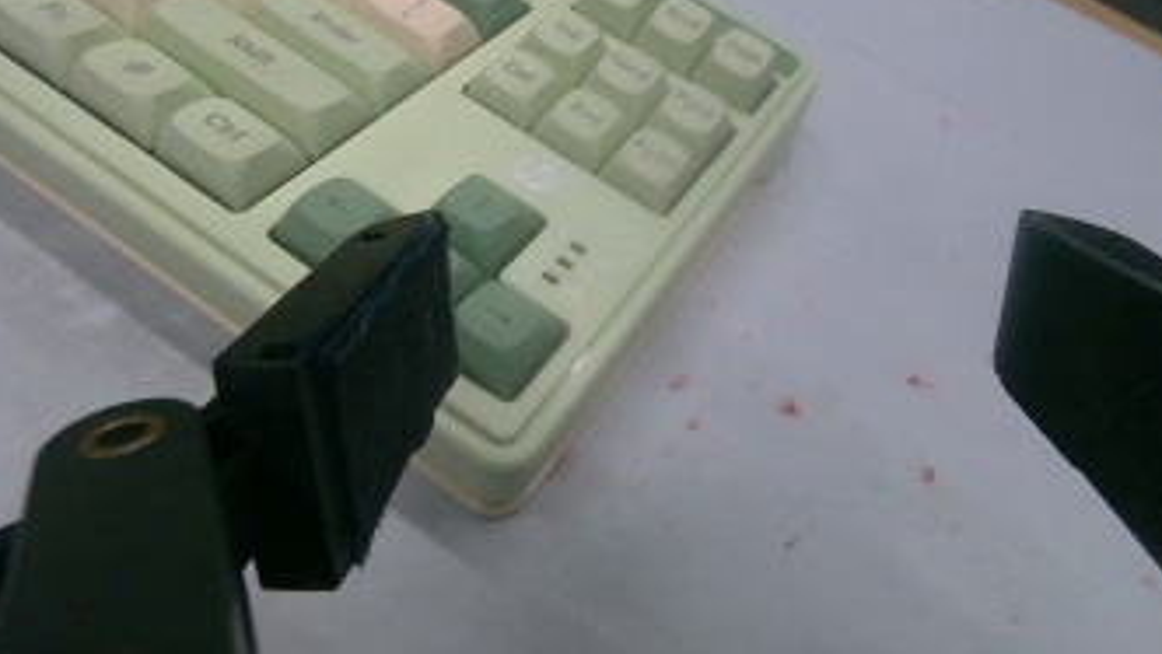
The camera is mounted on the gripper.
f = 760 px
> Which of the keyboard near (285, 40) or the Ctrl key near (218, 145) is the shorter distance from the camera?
The Ctrl key.
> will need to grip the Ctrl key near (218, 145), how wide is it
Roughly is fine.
1 inch.
